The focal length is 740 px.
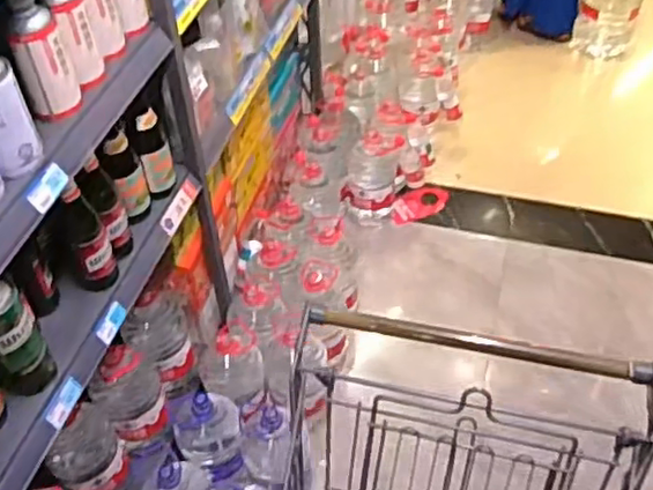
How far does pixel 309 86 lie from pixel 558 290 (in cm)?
99.6

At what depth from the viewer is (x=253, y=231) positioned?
6.641 ft

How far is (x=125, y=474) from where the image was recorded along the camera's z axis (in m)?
1.589

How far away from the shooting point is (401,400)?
3.374 ft

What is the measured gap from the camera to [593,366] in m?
1.046

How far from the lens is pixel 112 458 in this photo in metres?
1.563

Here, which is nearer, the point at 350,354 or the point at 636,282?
the point at 350,354

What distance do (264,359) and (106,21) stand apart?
2.958 feet

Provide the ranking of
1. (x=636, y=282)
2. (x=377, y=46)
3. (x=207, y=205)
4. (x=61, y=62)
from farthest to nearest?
1. (x=377, y=46)
2. (x=636, y=282)
3. (x=207, y=205)
4. (x=61, y=62)

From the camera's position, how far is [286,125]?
2279 millimetres

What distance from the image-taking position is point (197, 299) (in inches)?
69.26

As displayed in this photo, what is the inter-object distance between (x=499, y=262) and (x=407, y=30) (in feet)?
3.002

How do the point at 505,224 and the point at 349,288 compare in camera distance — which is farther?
the point at 505,224

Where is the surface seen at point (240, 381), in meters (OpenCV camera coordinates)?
(-0.206, 0.330, 1.765)

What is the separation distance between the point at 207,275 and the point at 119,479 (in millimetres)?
496

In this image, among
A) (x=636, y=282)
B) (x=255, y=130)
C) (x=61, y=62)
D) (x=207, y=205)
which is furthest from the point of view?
(x=636, y=282)

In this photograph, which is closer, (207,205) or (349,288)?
(207,205)

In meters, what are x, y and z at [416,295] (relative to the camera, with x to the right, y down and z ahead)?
(0.273, 0.153, 2.245)

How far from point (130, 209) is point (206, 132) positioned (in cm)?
31.9

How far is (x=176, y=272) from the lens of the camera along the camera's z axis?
65.31 inches

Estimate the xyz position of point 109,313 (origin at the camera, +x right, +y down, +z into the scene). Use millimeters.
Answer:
(-386, 122, 1295)

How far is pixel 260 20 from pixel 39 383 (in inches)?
41.92

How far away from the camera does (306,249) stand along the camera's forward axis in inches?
74.04
